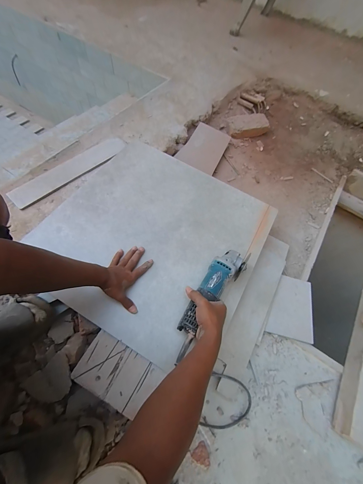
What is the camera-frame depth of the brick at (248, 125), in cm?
104.2
